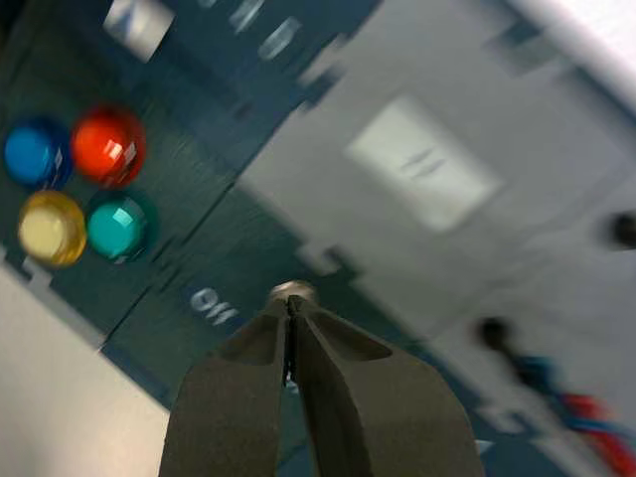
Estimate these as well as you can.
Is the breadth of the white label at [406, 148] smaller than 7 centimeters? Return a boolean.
true
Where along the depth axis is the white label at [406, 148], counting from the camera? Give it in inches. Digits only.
5.9
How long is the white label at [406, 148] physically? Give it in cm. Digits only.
4.8
